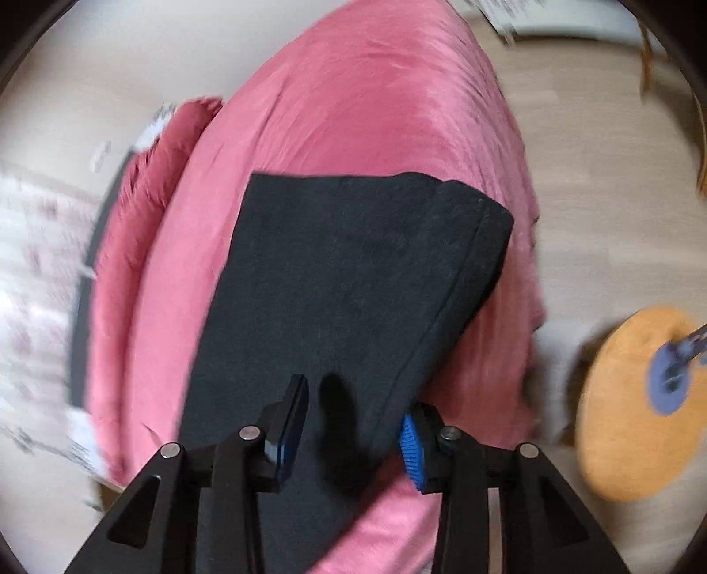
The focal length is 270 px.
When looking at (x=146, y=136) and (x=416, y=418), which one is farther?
(x=146, y=136)

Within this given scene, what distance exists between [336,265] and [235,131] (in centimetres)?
48.8

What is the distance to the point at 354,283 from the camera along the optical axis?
131 mm

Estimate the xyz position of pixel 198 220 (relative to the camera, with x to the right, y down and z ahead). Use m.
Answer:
(-0.250, -0.146, 0.386)

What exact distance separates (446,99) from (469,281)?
17.1cm

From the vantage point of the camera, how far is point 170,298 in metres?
0.390

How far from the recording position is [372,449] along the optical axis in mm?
102

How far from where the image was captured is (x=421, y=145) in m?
0.154

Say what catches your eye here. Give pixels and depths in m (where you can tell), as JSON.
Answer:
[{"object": "pants", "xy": [353, 273], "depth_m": 0.134}, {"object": "orange round cushion", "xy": [628, 411]}]

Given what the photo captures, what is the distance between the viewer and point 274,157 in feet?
0.884

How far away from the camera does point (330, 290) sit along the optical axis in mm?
139

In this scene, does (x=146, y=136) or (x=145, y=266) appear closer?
(x=145, y=266)

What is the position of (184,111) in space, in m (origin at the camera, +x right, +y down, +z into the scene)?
(-0.667, -0.801, 0.730)

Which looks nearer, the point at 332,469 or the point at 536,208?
the point at 332,469

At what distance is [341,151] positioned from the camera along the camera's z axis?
0.641ft

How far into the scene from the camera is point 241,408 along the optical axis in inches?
6.19

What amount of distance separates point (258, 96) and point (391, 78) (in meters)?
0.400

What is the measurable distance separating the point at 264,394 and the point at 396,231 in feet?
0.379
